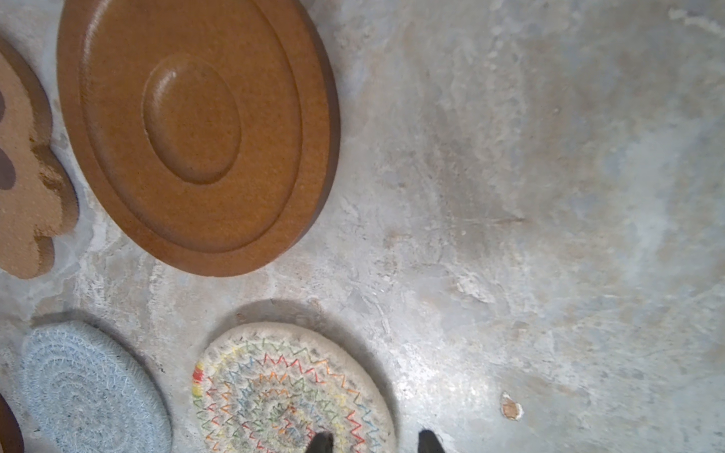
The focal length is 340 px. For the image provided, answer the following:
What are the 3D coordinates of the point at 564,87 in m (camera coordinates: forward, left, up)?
(0.104, -0.060, 0.038)

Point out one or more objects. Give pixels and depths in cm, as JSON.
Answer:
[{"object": "cream crochet coaster", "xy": [278, 405], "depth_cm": 15.3}]

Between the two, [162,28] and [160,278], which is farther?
[160,278]

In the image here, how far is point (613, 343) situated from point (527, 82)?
8.9cm

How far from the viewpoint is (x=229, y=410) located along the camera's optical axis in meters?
0.162

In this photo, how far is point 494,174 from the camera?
0.114 metres

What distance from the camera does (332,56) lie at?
0.388ft

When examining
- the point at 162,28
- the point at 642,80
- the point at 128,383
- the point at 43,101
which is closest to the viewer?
the point at 642,80

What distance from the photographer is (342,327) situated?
0.467ft

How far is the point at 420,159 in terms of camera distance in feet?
0.390

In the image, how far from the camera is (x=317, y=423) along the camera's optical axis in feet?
0.492

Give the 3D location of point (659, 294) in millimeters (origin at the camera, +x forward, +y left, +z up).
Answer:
(109, -98, -21)

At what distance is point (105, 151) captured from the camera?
140 millimetres

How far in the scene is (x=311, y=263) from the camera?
5.48 inches

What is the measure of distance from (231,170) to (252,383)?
0.091 meters

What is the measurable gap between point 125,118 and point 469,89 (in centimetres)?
12.7

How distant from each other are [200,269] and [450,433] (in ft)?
0.412

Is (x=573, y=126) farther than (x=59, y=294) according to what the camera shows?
No
